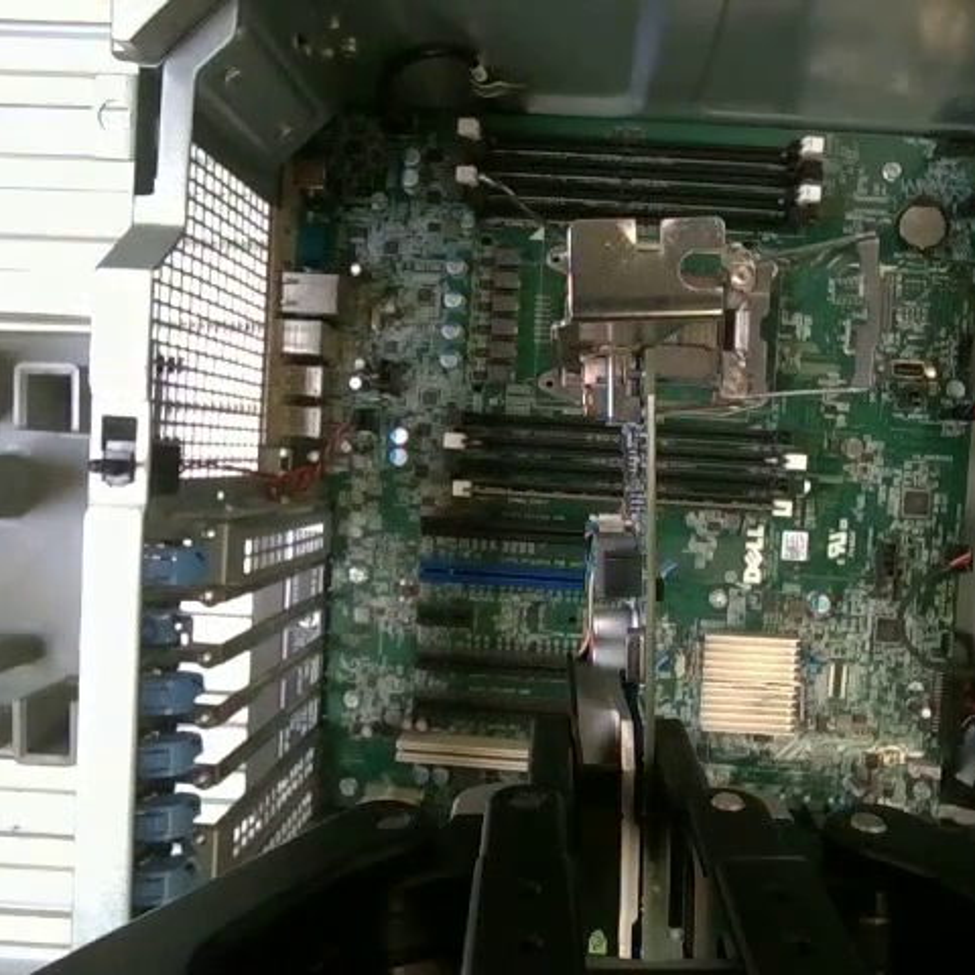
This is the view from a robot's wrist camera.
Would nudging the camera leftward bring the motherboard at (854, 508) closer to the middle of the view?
no
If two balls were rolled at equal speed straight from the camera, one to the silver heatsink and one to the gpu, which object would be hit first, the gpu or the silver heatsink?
the gpu
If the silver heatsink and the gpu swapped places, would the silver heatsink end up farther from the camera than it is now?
no
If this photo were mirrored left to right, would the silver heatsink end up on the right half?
no
